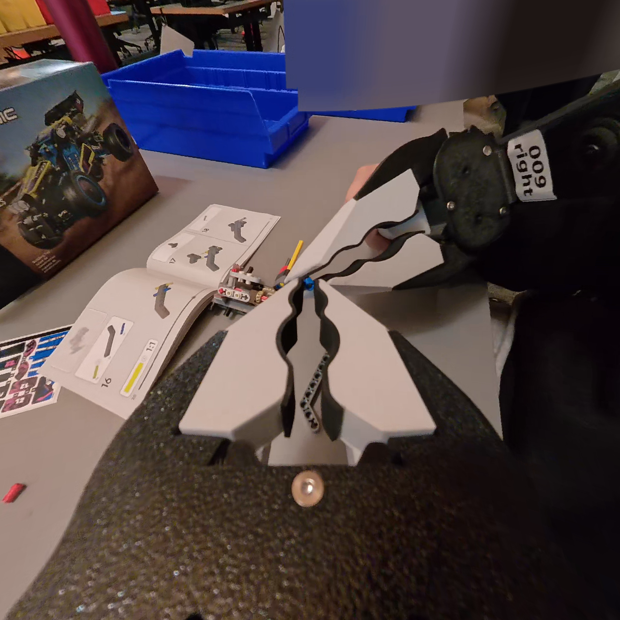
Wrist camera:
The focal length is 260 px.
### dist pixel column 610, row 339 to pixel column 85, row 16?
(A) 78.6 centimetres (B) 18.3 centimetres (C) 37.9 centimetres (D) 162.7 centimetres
(A)

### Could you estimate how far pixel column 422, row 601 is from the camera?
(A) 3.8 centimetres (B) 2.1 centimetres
(A)

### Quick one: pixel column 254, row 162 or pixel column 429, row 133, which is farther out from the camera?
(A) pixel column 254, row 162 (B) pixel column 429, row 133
(B)

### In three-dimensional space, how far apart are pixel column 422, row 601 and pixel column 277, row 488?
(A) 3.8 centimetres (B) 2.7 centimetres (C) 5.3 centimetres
(B)

